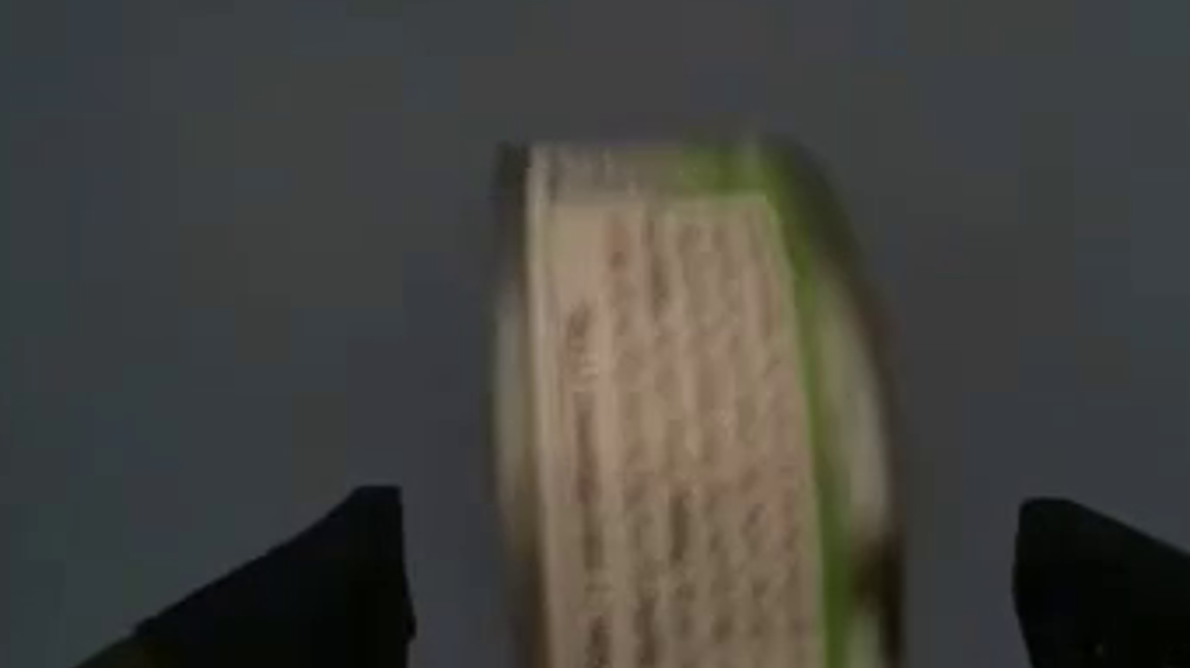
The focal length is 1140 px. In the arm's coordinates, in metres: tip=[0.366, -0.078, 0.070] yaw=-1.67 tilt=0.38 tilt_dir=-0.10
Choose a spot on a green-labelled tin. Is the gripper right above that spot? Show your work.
Green-labelled tin: at (698, 508)
Spot straight below the gripper: (738, 557)
Gap right in the image ≈ -0.005 m
Gap up in the image ≈ 0.007 m
Image right, in the arm's axes = (cos(yaw), sin(yaw)) = (cos(-1.67), sin(-1.67)) = (-0.099, -0.995)
Image up, in the arm's axes = (-sin(yaw), cos(yaw)) = (0.995, -0.099)
Move = gap right × image right + gap up × image up = -0.005 × (-0.099, -0.995) + 0.007 × (0.995, -0.099) = (0.007, 0.004) m
New position = tip + move = (0.366, -0.078) + (0.007, 0.004) = (0.373, -0.074) m
Distance to move = √(0.007² + 0.004²) = 0.008 m
Lined up (within 0.02 m)? 0.008 < 0.02, so yes
